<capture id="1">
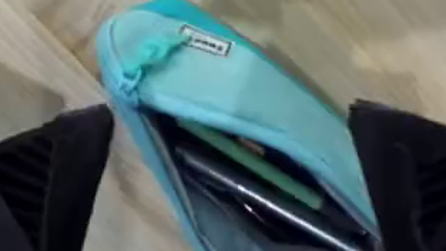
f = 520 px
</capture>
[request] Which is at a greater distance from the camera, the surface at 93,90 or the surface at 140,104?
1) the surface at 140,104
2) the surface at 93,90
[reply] 2) the surface at 93,90
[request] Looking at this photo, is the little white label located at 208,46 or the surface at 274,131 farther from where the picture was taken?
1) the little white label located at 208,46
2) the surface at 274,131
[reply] 1) the little white label located at 208,46
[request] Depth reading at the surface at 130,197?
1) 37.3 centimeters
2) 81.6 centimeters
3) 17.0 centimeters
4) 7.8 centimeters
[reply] 1) 37.3 centimeters
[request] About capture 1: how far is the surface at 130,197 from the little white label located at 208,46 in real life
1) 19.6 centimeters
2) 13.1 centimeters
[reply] 2) 13.1 centimeters
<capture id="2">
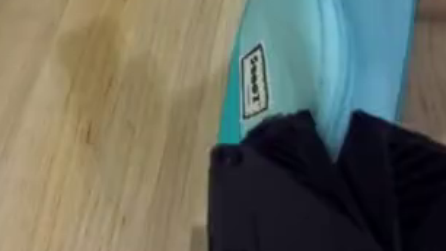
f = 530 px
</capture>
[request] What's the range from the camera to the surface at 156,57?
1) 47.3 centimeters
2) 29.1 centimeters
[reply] 2) 29.1 centimeters
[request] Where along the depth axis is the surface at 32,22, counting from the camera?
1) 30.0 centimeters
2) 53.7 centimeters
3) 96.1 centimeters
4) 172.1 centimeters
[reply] 1) 30.0 centimeters
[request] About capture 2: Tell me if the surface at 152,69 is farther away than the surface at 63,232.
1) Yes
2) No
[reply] 1) Yes
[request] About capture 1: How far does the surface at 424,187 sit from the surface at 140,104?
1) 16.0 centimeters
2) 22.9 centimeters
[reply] 1) 16.0 centimeters
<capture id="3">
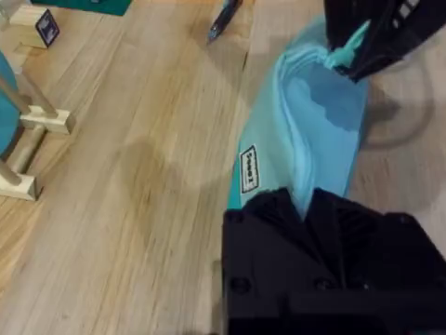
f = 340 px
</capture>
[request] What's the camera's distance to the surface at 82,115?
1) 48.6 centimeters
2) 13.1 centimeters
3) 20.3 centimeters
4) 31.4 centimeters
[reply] 4) 31.4 centimeters
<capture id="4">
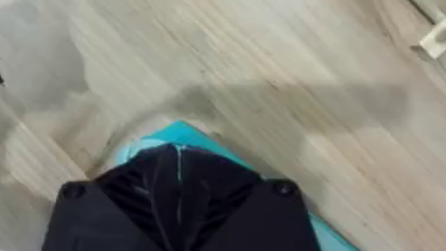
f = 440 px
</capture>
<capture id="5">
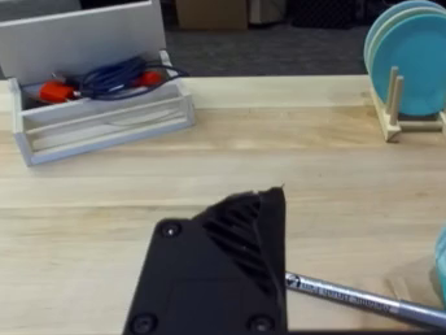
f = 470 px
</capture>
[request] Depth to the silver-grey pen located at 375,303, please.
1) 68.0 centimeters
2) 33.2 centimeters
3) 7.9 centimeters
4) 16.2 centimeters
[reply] 2) 33.2 centimeters
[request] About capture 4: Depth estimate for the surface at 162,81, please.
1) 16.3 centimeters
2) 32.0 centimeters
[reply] 2) 32.0 centimeters
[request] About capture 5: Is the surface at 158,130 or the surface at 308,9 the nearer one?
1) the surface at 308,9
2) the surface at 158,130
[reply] 2) the surface at 158,130
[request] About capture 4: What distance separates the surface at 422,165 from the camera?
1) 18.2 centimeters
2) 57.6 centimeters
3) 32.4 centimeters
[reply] 3) 32.4 centimeters
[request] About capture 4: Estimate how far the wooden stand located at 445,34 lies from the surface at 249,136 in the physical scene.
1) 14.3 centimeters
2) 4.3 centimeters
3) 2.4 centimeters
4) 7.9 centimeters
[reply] 1) 14.3 centimeters
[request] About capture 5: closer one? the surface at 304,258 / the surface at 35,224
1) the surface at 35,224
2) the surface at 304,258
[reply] 2) the surface at 304,258
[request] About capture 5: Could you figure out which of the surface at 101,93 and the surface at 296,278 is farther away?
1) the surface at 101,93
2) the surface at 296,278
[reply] 1) the surface at 101,93
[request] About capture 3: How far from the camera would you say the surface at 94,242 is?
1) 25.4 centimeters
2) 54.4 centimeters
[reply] 1) 25.4 centimeters
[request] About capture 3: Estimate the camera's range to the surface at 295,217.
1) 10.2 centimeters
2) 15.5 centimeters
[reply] 2) 15.5 centimeters
